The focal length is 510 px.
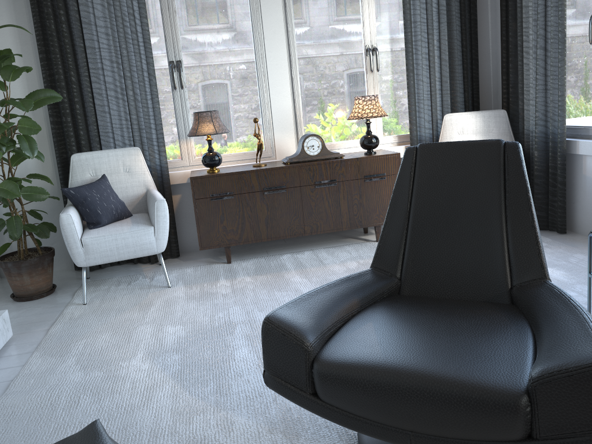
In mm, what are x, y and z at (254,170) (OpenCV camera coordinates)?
(-269, -200, 3288)

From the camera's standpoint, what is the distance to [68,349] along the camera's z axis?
232cm

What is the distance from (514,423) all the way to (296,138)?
2926mm

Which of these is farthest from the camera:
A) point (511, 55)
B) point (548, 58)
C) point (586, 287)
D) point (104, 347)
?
point (511, 55)

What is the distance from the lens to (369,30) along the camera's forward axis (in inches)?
148

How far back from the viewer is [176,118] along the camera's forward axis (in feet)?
11.9

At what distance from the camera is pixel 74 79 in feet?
11.0

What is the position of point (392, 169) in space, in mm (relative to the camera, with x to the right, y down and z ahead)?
(648, -218, 3451)

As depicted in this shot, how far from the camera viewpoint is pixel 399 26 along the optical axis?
382cm

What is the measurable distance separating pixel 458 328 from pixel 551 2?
8.62 feet

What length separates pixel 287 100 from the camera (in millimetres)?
3740

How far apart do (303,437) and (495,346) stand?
2.16 feet

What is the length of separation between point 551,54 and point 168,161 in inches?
103

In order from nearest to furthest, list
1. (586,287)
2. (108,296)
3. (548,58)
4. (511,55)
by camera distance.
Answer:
(586,287)
(108,296)
(548,58)
(511,55)

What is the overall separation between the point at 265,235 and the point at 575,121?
7.03 feet

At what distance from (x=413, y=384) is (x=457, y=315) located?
358mm

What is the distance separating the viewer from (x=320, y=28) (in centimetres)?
372

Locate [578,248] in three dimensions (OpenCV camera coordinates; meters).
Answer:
(1.67, 0.28, 3.03)

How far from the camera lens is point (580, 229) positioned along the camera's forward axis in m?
3.30

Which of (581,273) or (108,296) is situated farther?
(108,296)

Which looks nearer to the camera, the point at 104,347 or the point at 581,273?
the point at 104,347

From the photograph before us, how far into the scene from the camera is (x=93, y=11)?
3315 mm

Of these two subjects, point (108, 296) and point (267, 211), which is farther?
point (267, 211)
